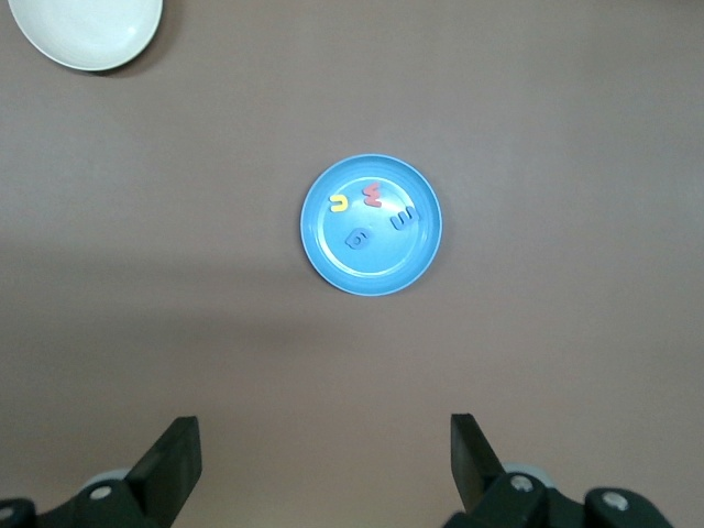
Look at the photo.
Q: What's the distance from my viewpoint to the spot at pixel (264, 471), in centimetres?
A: 65.7 cm
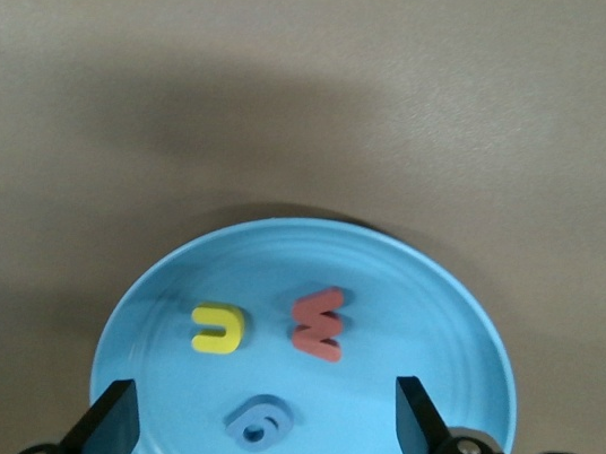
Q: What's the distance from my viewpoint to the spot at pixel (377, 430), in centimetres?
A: 22.5 cm
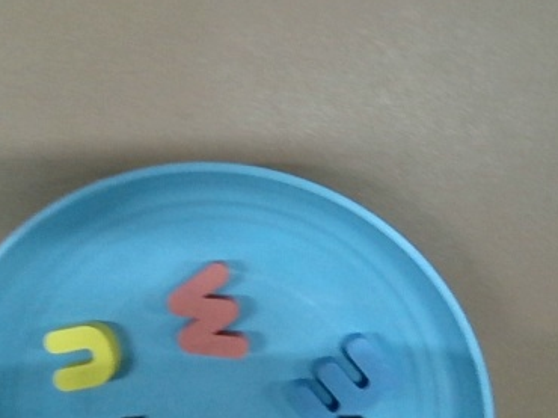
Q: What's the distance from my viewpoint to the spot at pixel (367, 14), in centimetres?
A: 20.9 cm
